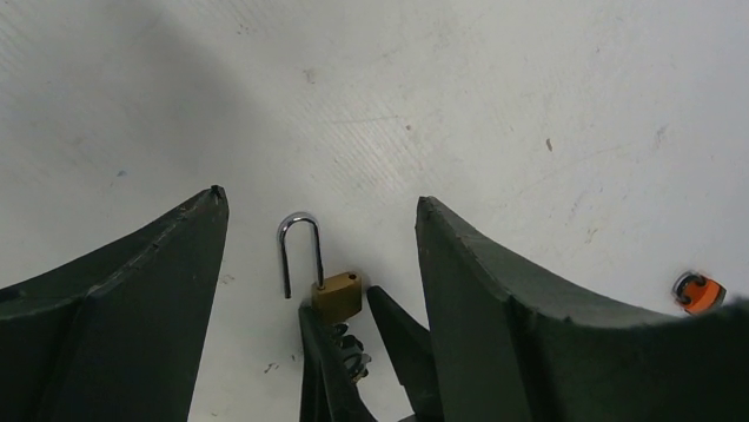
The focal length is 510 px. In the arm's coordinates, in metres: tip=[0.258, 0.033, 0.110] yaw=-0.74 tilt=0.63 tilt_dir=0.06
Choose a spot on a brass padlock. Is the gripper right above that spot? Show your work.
Brass padlock: pixel (337, 291)
Going straight down, the gripper lands at: (224, 92)
Gap right in the picture ≈ 0.055 m
Gap up in the picture ≈ -0.134 m
Picture right, in the arm's axes = (cos(yaw), sin(yaw)) = (cos(-0.74), sin(-0.74)) = (0.738, -0.674)
Picture up, in the arm's axes = (-sin(yaw), cos(yaw)) = (0.674, 0.738)
Move = gap right × picture right + gap up × picture up = 0.055 × (0.738, -0.674) + (-0.134) × (0.674, 0.738) = (-0.050, -0.136) m
Target = tip + move = (0.258, 0.033) + (-0.050, -0.136) = (0.208, -0.103) m
Length of the move = √((-0.050)² + (-0.136)²) = 0.145 m
Lined up (within 0.02 m)? 0.145 ≥ 0.02, so no
